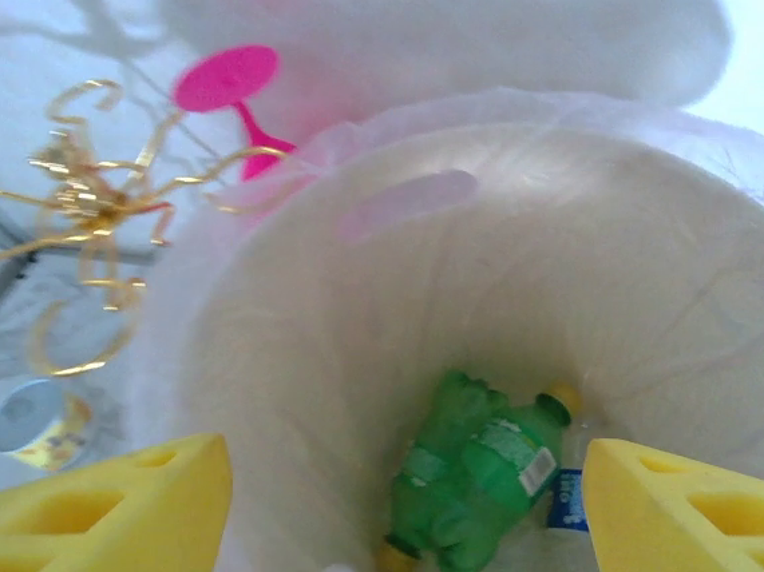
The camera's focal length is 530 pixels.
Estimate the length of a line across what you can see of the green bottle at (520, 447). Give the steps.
Real span: about 16.0 cm
Edges: (437, 553), (570, 386)
Apparent span = sqrt((570 - 437)^2 + (553 - 386)^2) = 213 px
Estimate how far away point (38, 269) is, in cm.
73.5
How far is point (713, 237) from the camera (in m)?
0.24
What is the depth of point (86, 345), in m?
0.63
